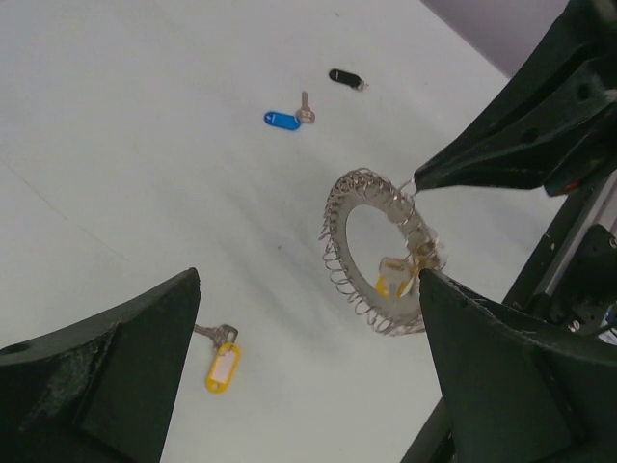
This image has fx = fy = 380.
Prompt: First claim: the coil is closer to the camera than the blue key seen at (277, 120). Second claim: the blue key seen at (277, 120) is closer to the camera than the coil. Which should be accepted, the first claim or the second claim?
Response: The first claim.

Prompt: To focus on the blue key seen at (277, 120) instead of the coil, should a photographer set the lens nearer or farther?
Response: Farther.

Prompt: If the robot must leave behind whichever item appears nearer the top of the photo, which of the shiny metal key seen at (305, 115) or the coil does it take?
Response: The coil.

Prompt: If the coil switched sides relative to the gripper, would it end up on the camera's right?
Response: No.

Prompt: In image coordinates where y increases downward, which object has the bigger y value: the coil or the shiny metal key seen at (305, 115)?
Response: The coil.

